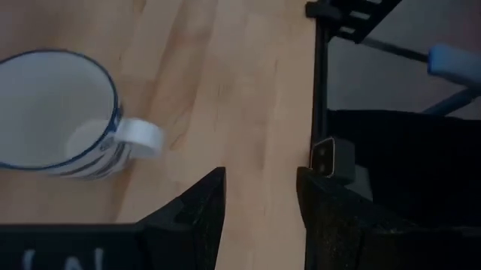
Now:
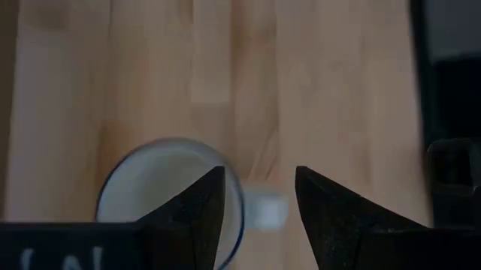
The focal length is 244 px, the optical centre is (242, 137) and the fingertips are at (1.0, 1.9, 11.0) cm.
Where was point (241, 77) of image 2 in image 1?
[169, 65]
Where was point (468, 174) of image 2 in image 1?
[331, 168]
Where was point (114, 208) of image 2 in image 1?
out of view
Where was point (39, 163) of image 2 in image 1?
out of view
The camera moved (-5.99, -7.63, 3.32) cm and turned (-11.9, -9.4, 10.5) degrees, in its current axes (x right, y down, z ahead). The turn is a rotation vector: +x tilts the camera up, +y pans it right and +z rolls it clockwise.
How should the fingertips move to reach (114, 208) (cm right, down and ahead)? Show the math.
Same point in image 1: out of view, so can't triangulate
Depth ≈ 13.9 cm
Right of the camera = (x - centre x) * depth / focal length = (114 - 242) * 13.9 / 244 = -7.3 cm
Down from the camera = (y - centre y) * depth / focal length = (208 - 137) * 13.9 / 244 = 4.0 cm
Offset = (right, down, depth) - fingertips = (-7.3, 4.0, 13.9) - (1.0, 1.9, 11.0) = (-8.3, 2.1, 2.9) cm
Is that point where the fingertips would close? no
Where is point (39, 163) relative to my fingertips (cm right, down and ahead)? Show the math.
Same point in image 1: out of view, so can't triangulate
Depth ≈ 24.0 cm
Right of the camera ≈ -20.2 cm
Down from the camera ≈ 2.6 cm
Offset = (right, down, depth) - fingertips = (-20.2, 2.6, 24.0) - (1.0, 1.9, 11.0) = (-21.2, 0.7, 13.0) cm
Is that point where the fingertips would close? no
